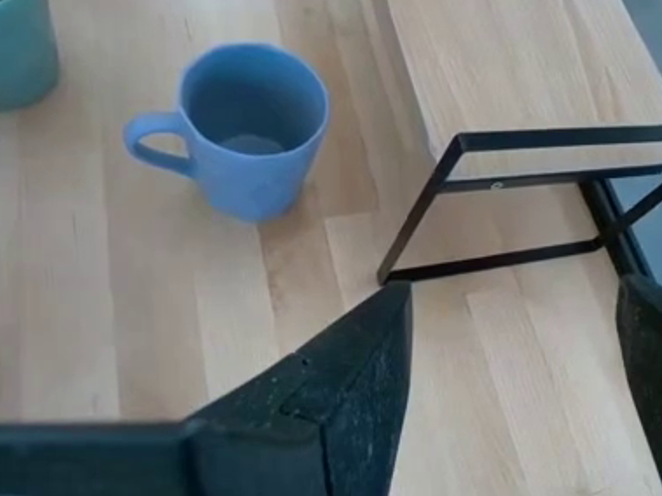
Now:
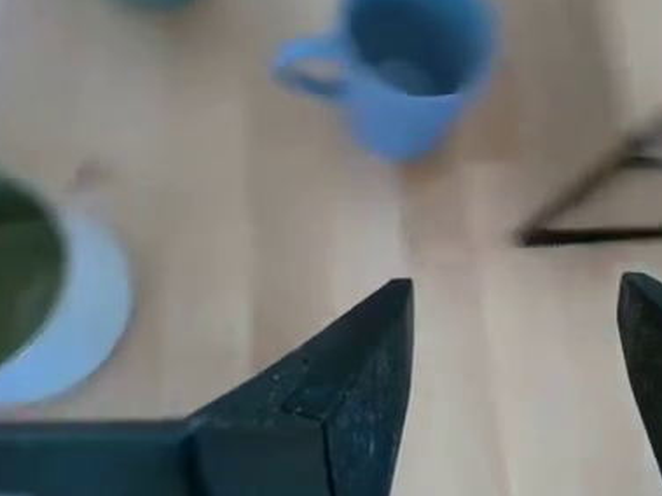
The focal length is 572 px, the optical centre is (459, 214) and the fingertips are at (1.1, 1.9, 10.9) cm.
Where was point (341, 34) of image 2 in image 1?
[182, 109]
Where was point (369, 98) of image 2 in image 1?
[217, 164]
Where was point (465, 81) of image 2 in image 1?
[306, 142]
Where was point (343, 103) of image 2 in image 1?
[197, 174]
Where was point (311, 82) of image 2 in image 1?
[163, 157]
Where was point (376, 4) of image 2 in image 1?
[216, 85]
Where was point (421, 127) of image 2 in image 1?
[268, 185]
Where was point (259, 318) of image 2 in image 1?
[127, 385]
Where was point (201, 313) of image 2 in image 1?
[64, 389]
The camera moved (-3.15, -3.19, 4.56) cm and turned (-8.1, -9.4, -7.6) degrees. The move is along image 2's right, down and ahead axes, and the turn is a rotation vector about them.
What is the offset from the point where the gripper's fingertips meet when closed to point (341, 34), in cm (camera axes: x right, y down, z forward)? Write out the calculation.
Match in image 1: (182, 109)
Lens distortion: small
With the camera's turn undone = (182, 109) rotated by (8.1, 9.4, 7.6) degrees = (302, 2)
Parallax in x = 302 - 341 = -39 px
Pixels from centre = 302 - 459 = -157 px
Depth = (focal length * move right - pixels from centre * move ahead) / parallax = (572 * (-3.15) - (-157) * 4.56) / (-39) = (-1801.8 - (-715.92)) / (-39) = -1085.88 / (-39) = 27.8 cm
Right of the camera = (x - centre x) * depth / focal length = (341 - 459) * 27.8 / 572 = -5.7 cm
Down from the camera = (y - centre y) * depth / focal length = (34 - 214) * 27.8 / 572 = -8.7 cm
From the fingertips = (right, down, depth) - fingertips = (-5.7, -8.7, 27.8) - (1.1, 1.9, 10.9) = (-6.8, -10.6, 16.9) cm
Between the fingers? no
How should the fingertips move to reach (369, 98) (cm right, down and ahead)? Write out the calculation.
Match in image 1: (217, 164)
Lens distortion: small
With the camera's turn undone = (217, 164) rotated by (8.1, 9.4, 7.6) degrees = (330, 61)
Parallax in x = 330 - 369 = -39 px
Pixels from centre = 330 - 459 = -129 px
Depth = (focal length * move right - pixels from centre * move ahead) / parallax = (572 * (-3.15) - (-129) * 4.56) / (-39) = (-1801.8 - (-588.24)) / (-39) = -1213.56 / (-39) = 31.1 cm
Right of the camera = (x - centre x) * depth / focal length = (369 - 459) * 31.1 / 572 = -4.9 cm
Down from the camera = (y - centre y) * depth / focal length = (98 - 214) * 31.1 / 572 = -6.3 cm
From the fingertips = (right, down, depth) - fingertips = (-4.9, -6.3, 31.1) - (1.1, 1.9, 10.9) = (-6.0, -8.2, 20.2) cm
Between the fingers? no
